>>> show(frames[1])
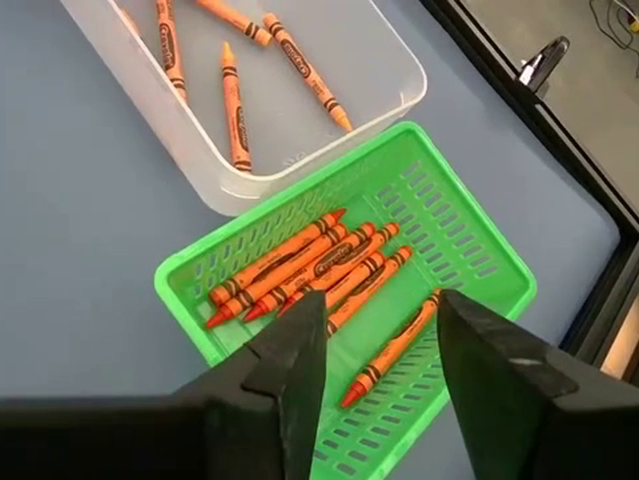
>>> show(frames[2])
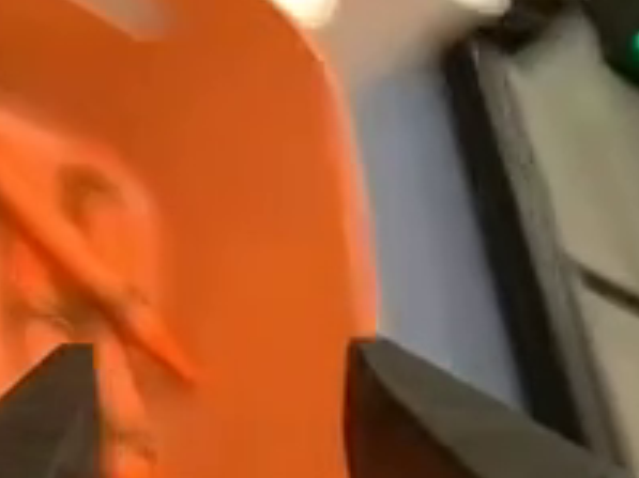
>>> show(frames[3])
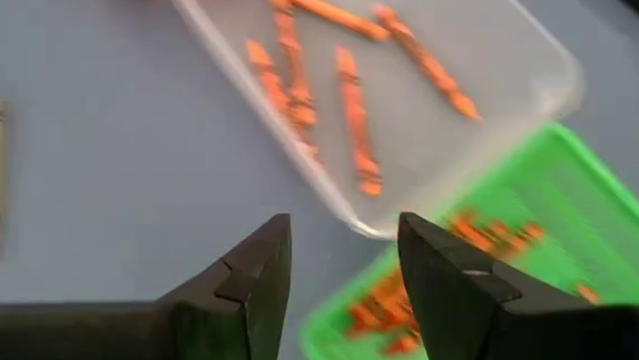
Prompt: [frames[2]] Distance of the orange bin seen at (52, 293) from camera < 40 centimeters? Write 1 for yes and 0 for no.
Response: 1

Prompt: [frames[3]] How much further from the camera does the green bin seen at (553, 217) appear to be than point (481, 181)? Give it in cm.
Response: 3.3

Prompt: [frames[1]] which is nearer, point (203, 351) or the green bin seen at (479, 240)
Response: point (203, 351)

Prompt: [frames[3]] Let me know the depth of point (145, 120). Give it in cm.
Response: 21.2

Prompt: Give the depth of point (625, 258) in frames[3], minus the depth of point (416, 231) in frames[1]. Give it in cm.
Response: -7.8

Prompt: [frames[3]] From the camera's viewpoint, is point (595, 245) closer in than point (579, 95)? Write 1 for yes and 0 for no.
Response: 1

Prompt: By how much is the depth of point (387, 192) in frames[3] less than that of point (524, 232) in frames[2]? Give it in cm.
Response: 14.2

